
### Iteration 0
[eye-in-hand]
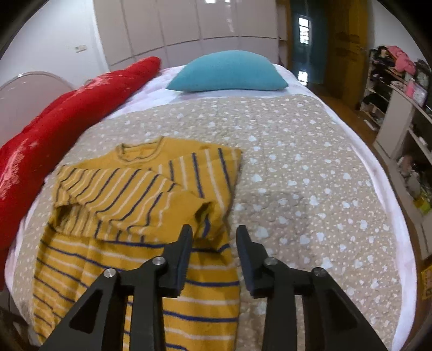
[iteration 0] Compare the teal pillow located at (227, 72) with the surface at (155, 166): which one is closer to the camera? the surface at (155, 166)
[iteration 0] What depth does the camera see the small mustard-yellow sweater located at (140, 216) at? 215 millimeters

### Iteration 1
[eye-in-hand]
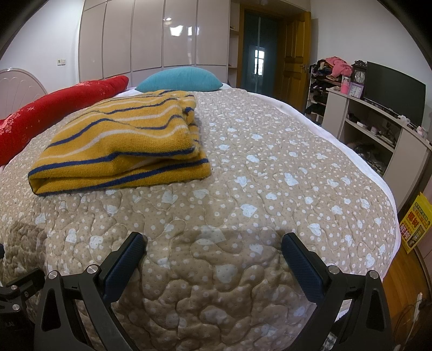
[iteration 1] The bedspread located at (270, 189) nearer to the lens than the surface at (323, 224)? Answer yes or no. no
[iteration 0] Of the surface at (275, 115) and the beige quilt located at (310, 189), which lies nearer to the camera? the beige quilt located at (310, 189)
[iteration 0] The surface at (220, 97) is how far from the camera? 495 millimeters
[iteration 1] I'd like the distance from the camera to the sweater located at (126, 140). 113 millimeters
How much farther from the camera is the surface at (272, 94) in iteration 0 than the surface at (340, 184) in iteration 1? 343 millimeters
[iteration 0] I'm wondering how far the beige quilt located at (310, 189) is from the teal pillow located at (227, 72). 509 millimeters
